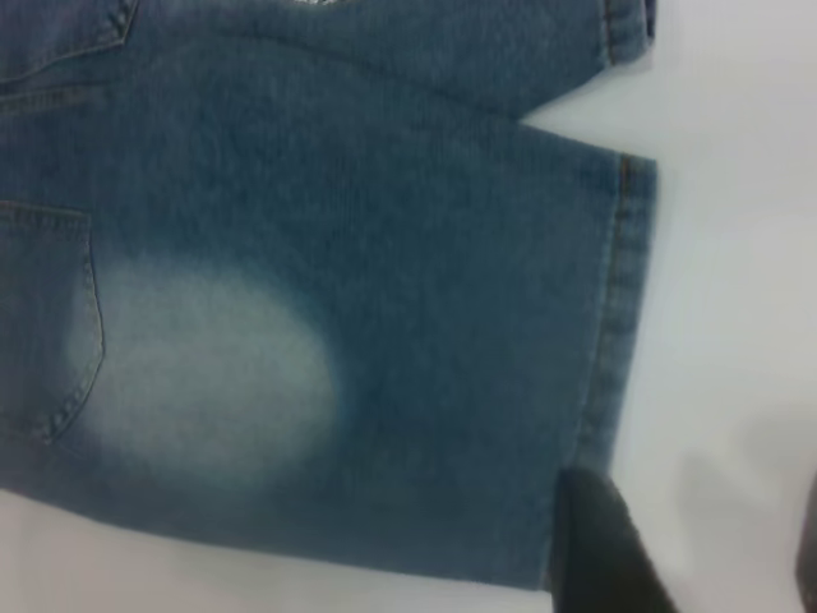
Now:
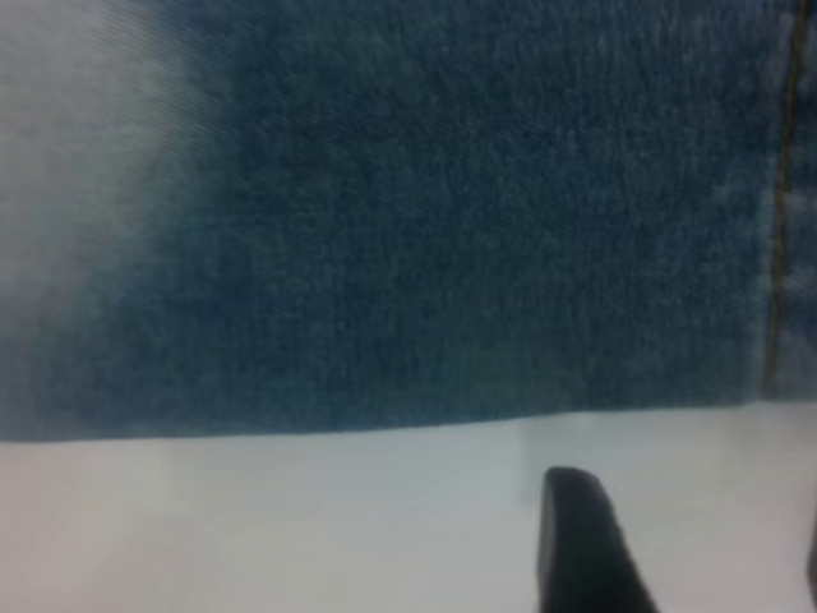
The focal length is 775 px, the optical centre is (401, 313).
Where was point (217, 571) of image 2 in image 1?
out of view
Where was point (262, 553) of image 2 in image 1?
out of view
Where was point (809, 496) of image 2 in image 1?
out of view
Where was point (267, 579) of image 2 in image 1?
out of view
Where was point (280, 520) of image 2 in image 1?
out of view
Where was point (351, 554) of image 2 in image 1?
out of view
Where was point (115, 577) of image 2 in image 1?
out of view
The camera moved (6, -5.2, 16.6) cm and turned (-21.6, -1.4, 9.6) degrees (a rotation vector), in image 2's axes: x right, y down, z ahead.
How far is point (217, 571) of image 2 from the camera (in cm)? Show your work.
Match in image 1: out of view, so can't triangulate
Estimated depth ≈ 19.7 cm
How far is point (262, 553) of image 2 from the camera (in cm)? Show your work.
Match in image 1: out of view, so can't triangulate
Estimated depth ≈ 19.1 cm
